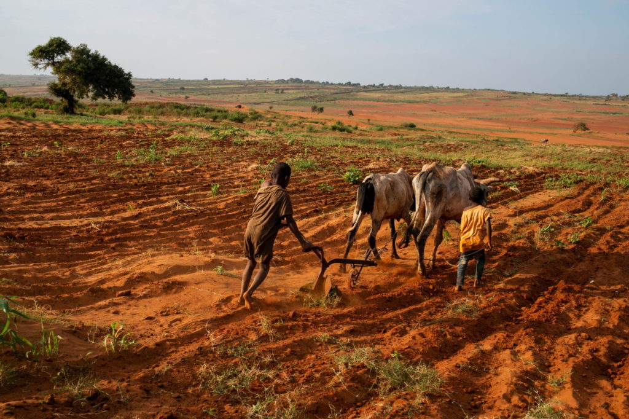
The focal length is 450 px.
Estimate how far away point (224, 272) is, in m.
6.637
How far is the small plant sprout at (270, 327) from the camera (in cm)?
477.7
